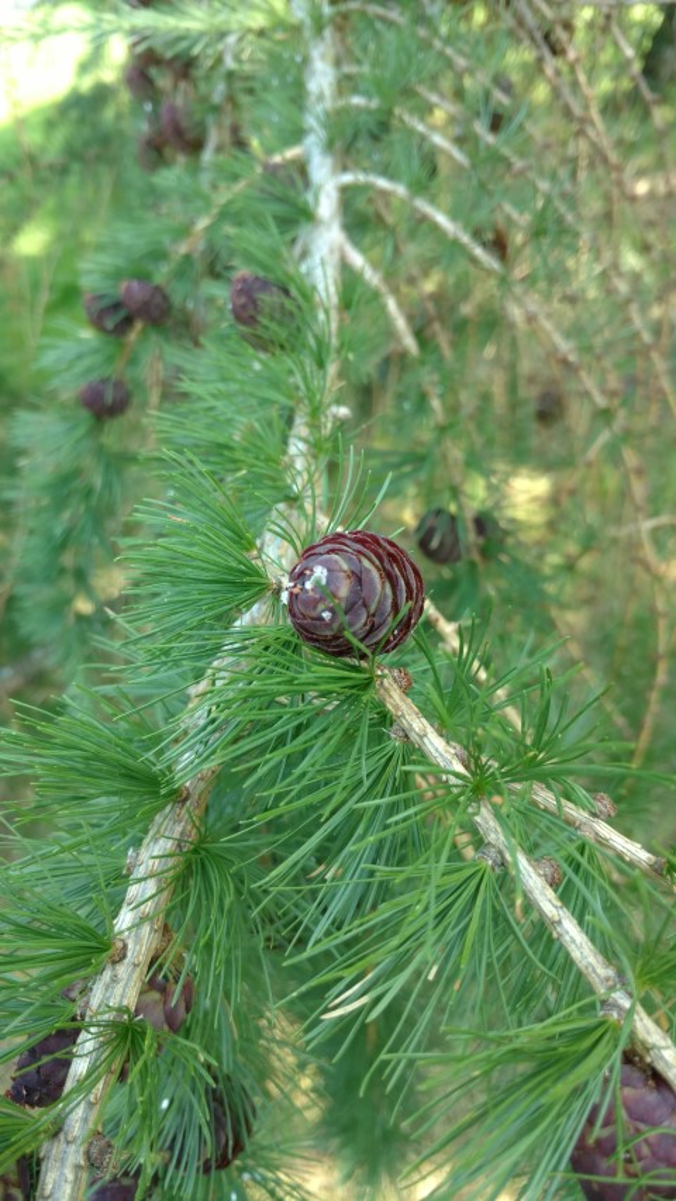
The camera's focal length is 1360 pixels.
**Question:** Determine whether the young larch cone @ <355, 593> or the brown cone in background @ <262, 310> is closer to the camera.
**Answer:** young larch cone

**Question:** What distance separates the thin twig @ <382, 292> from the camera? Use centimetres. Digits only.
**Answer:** 41.7

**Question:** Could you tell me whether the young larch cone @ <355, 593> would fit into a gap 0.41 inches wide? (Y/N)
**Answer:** N.

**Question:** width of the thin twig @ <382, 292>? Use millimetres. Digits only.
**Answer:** 4

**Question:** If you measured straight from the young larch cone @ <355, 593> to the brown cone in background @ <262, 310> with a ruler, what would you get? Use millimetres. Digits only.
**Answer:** 162

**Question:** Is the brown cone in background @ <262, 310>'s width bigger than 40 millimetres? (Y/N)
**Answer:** N.

